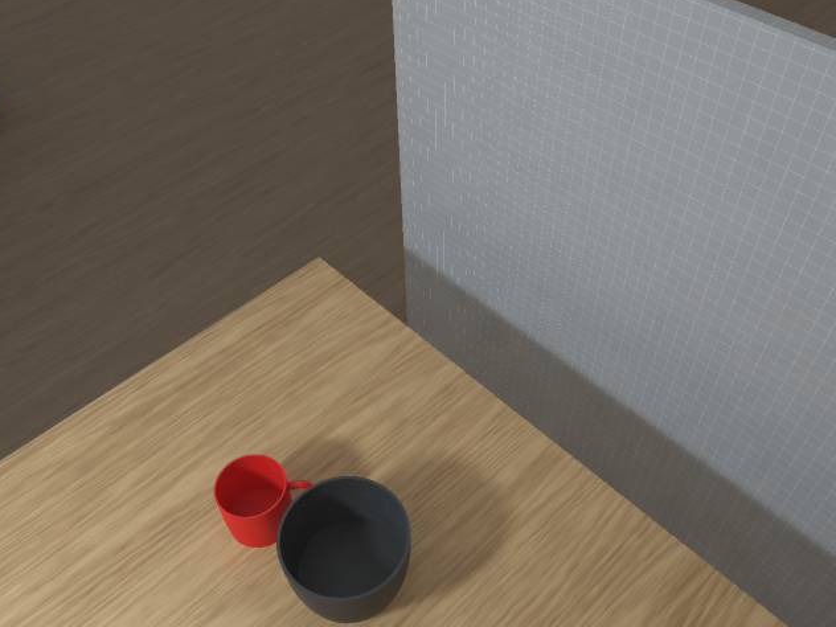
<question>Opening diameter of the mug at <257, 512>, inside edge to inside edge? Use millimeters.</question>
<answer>82</answer>
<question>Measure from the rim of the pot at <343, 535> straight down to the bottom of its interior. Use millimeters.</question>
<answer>85</answer>
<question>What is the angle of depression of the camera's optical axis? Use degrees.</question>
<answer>49</answer>
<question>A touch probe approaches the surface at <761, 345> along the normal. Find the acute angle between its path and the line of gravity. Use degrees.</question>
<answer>90</answer>
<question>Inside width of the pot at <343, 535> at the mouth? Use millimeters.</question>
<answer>143</answer>
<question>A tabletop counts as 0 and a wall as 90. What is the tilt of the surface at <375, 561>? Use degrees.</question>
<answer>0</answer>
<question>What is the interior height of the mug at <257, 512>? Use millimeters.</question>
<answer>77</answer>
